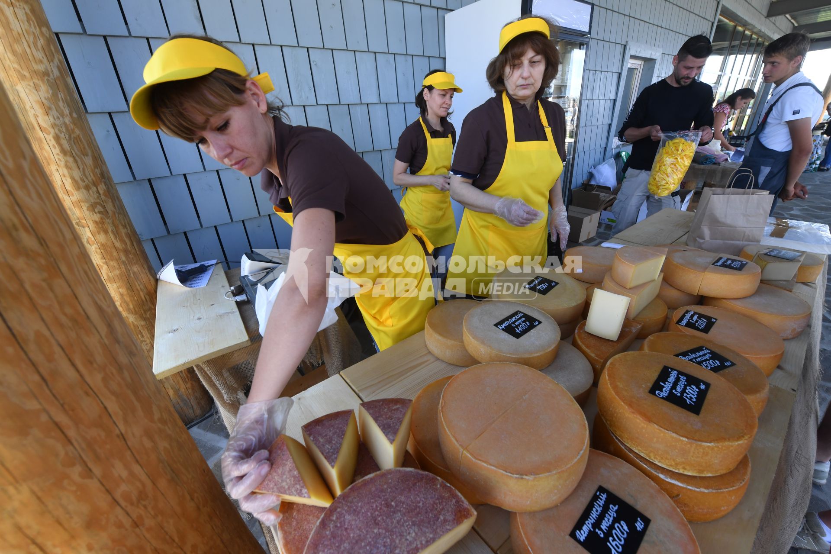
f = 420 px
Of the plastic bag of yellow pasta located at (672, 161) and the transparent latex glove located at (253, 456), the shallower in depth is the transparent latex glove.
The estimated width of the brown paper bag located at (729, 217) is 305mm.
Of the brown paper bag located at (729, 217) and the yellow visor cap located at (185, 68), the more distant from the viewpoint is the brown paper bag.
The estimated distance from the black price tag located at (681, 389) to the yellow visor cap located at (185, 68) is 1041mm.
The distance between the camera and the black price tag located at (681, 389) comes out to 689mm.
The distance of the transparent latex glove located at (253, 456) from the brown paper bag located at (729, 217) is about 1532mm.
